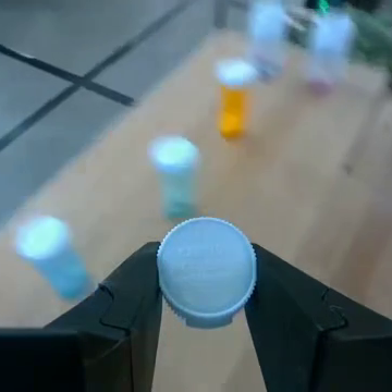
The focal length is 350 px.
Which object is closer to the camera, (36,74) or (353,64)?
(353,64)

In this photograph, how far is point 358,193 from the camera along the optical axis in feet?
1.501

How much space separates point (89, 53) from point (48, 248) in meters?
2.166

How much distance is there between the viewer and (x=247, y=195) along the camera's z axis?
0.901ft

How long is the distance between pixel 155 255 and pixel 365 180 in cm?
44.3

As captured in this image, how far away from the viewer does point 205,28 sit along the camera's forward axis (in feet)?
7.116

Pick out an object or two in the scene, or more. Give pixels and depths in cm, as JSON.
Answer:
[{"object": "white-capped bottle", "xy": [205, 271], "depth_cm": 9.1}]

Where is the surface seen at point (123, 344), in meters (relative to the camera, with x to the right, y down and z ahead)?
(-0.010, 0.021, 0.050)

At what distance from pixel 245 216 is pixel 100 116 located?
5.301 ft

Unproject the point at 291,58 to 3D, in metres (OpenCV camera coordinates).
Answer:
(0.101, -0.147, 0.383)

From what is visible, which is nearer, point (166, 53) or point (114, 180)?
point (114, 180)

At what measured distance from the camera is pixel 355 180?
470mm

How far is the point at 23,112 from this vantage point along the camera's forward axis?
1.787 m

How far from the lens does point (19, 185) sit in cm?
148.6

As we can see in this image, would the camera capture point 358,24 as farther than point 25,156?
No

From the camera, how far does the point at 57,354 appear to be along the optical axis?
33 mm

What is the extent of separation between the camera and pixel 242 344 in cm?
20.8

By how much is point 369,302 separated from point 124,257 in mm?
269
